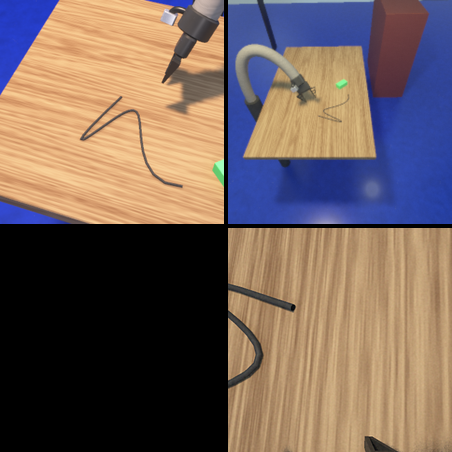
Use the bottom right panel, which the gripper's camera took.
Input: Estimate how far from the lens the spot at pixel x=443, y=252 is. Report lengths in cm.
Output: 14.4
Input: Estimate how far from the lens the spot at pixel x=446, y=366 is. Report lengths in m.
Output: 0.130
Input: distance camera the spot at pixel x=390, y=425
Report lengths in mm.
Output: 135
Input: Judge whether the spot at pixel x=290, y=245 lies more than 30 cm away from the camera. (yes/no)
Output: no
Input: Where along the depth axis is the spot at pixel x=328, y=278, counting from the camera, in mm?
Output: 176
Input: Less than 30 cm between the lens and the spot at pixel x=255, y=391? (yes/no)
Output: yes
